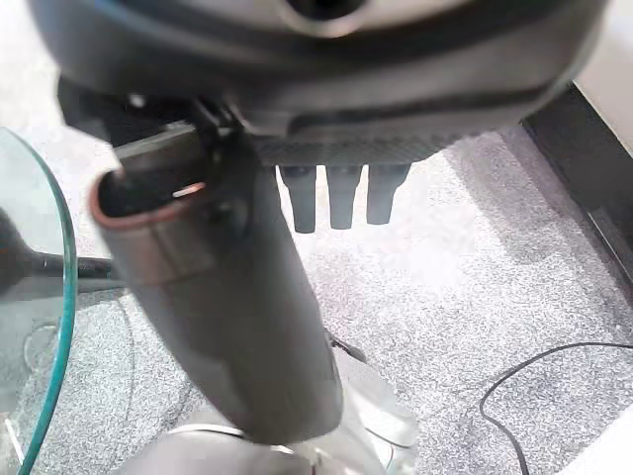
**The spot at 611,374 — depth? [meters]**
0.529 meters

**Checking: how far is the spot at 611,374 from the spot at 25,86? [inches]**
56.4 inches

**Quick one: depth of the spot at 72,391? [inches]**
22.0 inches

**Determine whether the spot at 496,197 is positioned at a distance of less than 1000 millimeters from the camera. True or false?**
true

